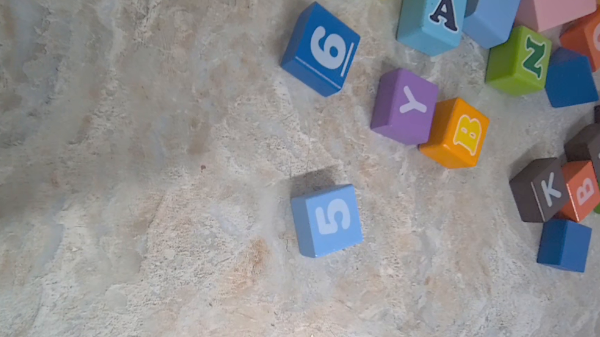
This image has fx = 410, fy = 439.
When handing tools across in bottom-to-top image order, which of the cube seen at (326, 217) or the dark block seen at (591, 145) passes over last? the dark block
So that the arms' paths don't cross, which object should the right-hand arm in the image handle, the cube seen at (326, 217) or the plain pink block seen at (558, 1)? the plain pink block
Suppose the photo is turned upside down. Does the plain pink block seen at (558, 1) end up nearer the bottom than the dark block seen at (591, 145)? yes
A person faces the camera. To push the cube seen at (326, 217) toward the dark block seen at (591, 145), which way should they slide it, their left or right? left
